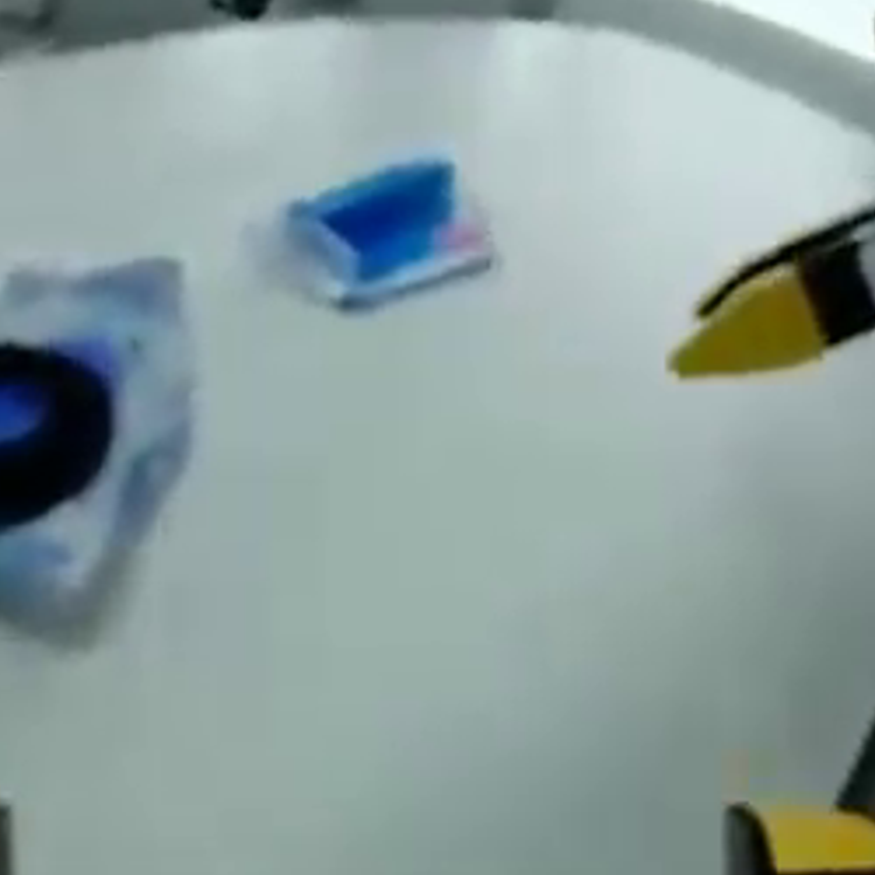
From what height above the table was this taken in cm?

It's 20.3 centimetres up.

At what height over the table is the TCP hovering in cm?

The drop is 7.9 centimetres.

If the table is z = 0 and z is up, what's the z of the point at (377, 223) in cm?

It's 2.2 centimetres up.

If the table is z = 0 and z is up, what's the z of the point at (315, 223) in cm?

Its height is 3.3 centimetres.

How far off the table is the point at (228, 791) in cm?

It's 0.0 centimetres up.

